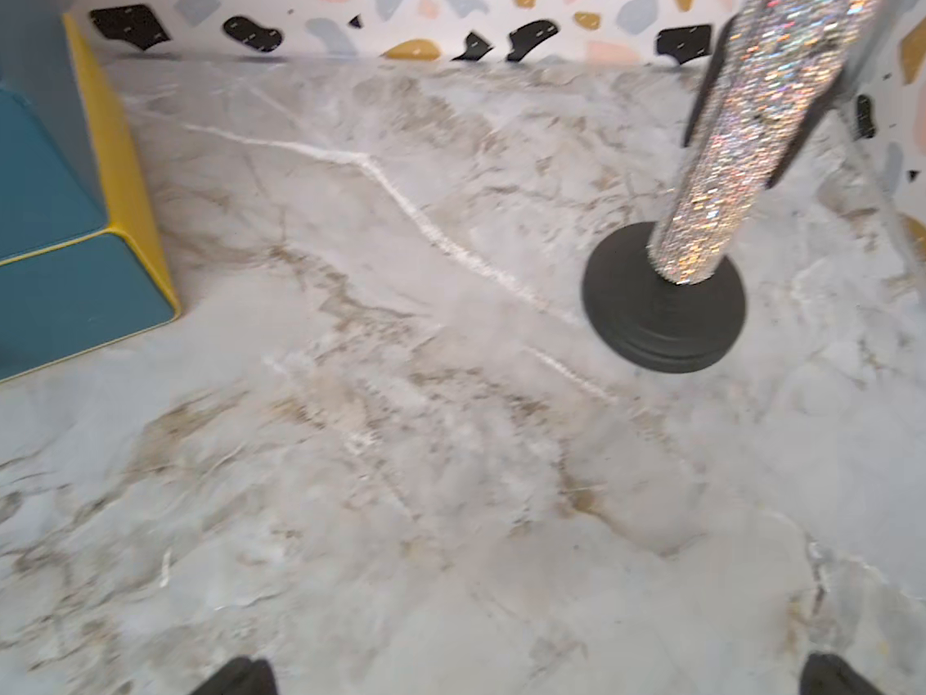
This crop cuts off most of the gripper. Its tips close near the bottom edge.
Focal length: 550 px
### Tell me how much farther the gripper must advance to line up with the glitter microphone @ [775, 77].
~14.4 cm

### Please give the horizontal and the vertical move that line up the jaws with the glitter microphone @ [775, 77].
right 7.8 cm / up 8.7 cm

